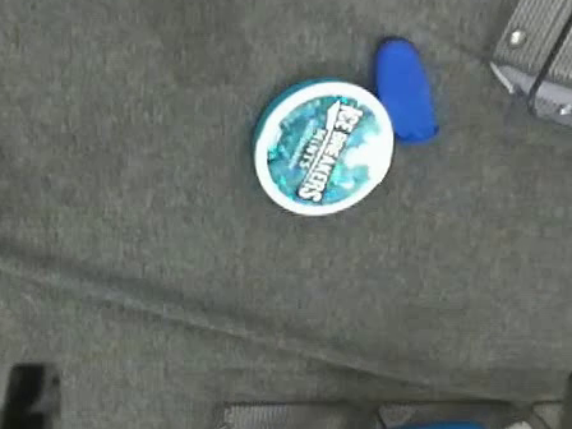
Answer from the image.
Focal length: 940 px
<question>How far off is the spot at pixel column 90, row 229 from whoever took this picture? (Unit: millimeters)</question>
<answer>roughly 539 millimeters</answer>
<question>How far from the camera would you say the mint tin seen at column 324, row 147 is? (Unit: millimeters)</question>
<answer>roughly 532 millimeters</answer>
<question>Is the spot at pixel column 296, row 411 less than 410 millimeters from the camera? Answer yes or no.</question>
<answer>no</answer>
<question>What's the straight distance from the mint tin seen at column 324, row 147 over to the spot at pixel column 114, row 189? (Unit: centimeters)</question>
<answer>roughly 12.1 centimeters</answer>
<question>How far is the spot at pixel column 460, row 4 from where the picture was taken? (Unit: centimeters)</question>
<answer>roughly 53.9 centimeters</answer>
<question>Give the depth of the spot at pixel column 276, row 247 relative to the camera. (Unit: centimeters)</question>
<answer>roughly 57.1 centimeters</answer>
